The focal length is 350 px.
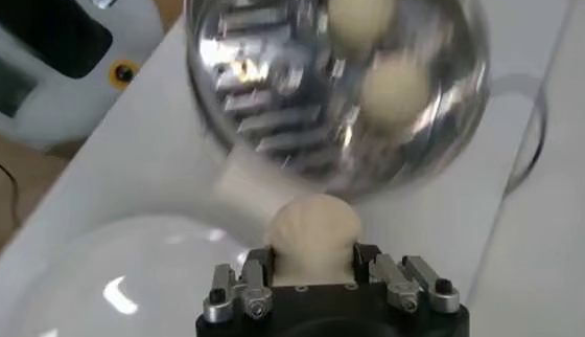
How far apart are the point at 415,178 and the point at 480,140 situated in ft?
1.171

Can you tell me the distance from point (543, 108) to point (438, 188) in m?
0.261

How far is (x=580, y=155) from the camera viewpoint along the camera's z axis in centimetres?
49.9

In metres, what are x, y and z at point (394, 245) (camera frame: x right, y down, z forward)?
(0.159, 0.120, 0.533)

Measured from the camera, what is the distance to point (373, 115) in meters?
0.378

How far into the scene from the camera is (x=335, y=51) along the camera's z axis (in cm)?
38.8

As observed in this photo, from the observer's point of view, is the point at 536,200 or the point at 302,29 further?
the point at 536,200

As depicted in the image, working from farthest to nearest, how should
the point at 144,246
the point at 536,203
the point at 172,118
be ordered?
the point at 536,203
the point at 172,118
the point at 144,246

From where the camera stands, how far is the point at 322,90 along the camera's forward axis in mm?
376

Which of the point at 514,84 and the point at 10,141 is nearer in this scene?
the point at 514,84

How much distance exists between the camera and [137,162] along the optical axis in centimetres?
44.9

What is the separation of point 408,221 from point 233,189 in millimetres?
354

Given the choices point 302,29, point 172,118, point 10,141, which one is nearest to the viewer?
point 302,29

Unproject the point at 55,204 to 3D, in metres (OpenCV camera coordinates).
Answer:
(-0.286, 0.044, 0.415)

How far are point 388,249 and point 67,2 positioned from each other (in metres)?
0.917

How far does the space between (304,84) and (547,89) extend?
1.752 feet

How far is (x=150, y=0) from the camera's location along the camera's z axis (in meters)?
1.053

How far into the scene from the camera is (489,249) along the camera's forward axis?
562 millimetres

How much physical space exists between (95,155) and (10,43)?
0.699m

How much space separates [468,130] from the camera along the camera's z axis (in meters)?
0.328

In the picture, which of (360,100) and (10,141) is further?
(10,141)

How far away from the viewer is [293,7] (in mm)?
382

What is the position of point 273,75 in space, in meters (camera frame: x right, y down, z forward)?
(-0.020, -0.097, 0.364)
